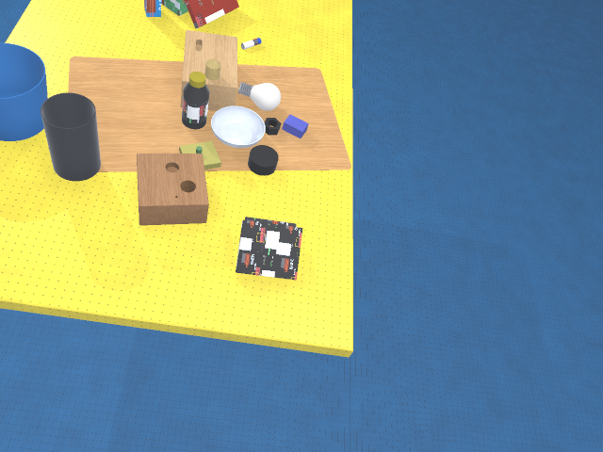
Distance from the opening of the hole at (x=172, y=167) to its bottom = 1 cm
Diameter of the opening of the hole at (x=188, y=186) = 3 cm
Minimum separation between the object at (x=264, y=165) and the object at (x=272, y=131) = 6 cm
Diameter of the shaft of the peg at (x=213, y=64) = 3 cm
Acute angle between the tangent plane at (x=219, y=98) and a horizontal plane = 90°
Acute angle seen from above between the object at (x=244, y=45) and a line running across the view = 42°
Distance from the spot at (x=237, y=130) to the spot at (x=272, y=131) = 7 cm
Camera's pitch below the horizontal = 52°
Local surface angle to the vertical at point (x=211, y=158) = 88°
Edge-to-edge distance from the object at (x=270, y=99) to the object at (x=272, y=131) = 2 cm
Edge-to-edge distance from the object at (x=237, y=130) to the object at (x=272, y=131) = 1 cm
